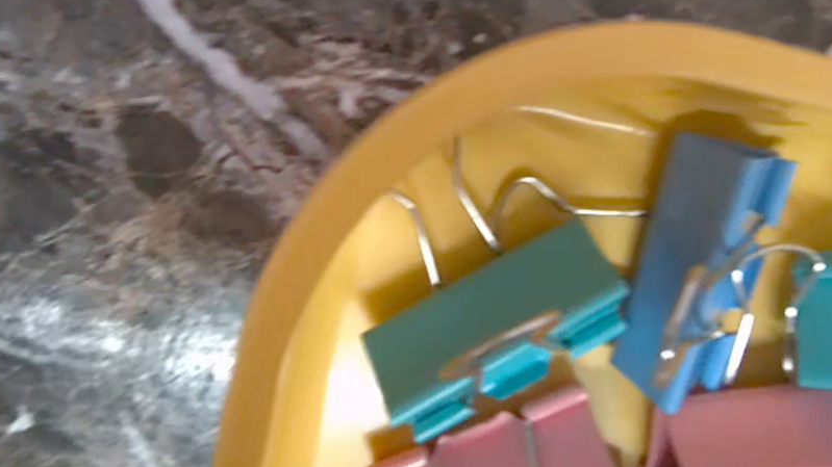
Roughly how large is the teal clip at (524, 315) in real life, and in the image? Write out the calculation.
True size ≈ 4.9 cm
Edge pixels: (383, 394), (612, 267)
Size in the image = sqrt((612 - 383)^2 + (394 - 267)^2) = 262 px
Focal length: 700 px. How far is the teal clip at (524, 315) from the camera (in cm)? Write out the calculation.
Distance = focal length * true size / size in the image = 700 * 4.9 / 262 = 13.1 cm
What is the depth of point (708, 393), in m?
0.14
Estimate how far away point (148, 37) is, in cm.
13.3
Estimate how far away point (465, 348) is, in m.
0.13
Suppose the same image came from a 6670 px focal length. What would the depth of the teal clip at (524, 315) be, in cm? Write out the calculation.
Distance = focal length * true size / size in the image = 6670 * 4.9 / 262 = 124.7 cm
